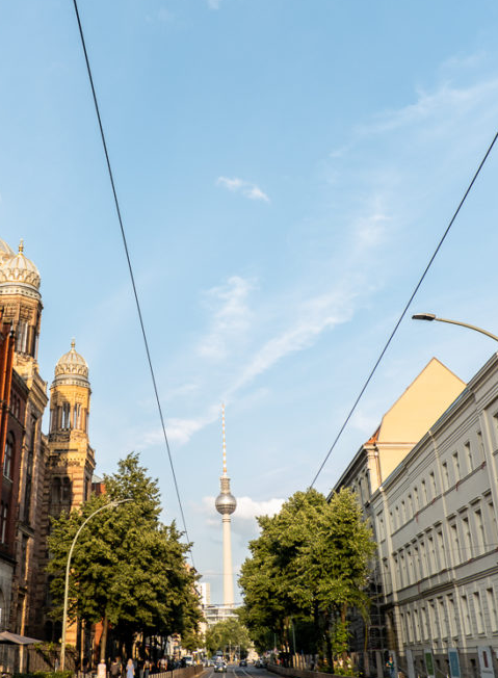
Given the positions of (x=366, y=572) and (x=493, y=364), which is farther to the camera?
(x=366, y=572)

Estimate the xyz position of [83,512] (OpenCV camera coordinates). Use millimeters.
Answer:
(-11302, 11842, 49655)

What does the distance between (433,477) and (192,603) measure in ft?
83.1

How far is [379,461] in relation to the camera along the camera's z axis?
60282mm

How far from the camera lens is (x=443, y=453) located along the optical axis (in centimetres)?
4234

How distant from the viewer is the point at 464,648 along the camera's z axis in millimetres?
39409

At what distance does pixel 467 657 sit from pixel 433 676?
5.34m

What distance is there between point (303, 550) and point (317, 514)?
275 cm

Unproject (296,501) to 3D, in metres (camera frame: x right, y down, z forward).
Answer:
(3.76, 12.82, 57.87)

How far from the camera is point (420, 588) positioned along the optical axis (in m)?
47.2

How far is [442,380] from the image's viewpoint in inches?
2397

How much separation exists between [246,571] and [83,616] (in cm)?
2113

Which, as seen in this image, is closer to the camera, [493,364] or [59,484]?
[493,364]

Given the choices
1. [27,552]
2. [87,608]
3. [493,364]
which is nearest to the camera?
[493,364]

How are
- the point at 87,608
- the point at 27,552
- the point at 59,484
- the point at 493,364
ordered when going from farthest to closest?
the point at 59,484 → the point at 27,552 → the point at 87,608 → the point at 493,364

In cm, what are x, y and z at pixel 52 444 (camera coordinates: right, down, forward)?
(-1929, 1037, 7163)

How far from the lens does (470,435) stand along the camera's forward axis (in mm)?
37765

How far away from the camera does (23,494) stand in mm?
54894

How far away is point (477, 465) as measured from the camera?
36.7 m

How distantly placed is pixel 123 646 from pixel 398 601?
2218 centimetres

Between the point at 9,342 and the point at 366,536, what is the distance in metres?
27.6

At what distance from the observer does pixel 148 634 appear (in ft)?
186
